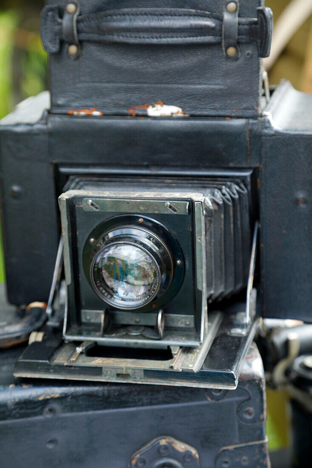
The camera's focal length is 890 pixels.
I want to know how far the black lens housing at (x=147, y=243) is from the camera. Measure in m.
roughly 0.653 m
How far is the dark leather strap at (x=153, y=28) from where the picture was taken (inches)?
roughly 27.6 in
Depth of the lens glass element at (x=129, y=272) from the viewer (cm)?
roughly 65.9 cm
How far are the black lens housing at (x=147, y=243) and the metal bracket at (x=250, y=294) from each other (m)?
roughly 0.121 m
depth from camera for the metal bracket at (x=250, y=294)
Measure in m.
roughly 0.729 m
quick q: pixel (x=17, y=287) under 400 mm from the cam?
no
